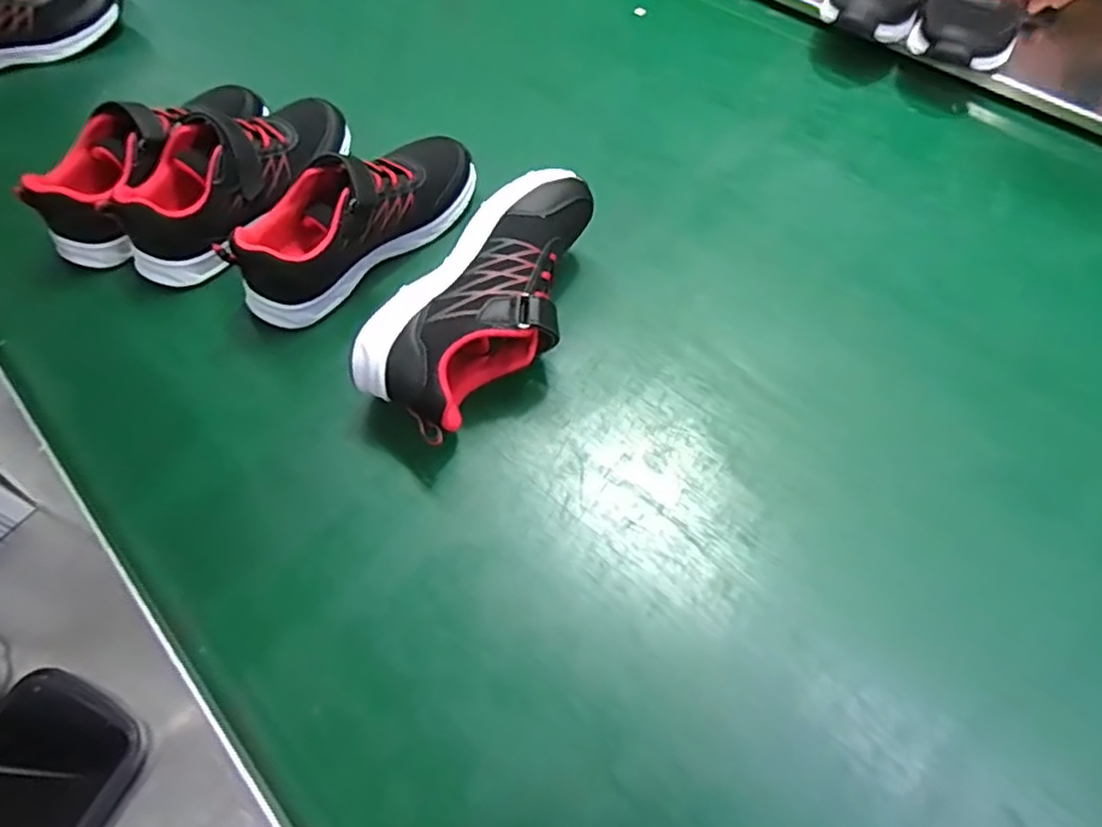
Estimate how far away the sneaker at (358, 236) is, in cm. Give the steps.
Opposite edges: (244, 298), (464, 146)
Real size across the line of sight ≈ 20.8 cm
Apparent size = √((464 − 244)² + (298 − 146)²) = 267 px
Focal length ≈ 680 px
Distance = focal length × real size ÷ apparent size = 680 × 20.8 ÷ 267 = 53.0 cm
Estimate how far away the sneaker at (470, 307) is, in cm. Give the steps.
Opposite edges: (588, 186), (377, 400)
Real size across the line of sight ≈ 20.7 cm
Apparent size = √((588 − 377)² + (400 − 186)²) = 301 px
Distance = focal length × real size ÷ apparent size = 680 × 20.7 ÷ 301 = 46.8 cm
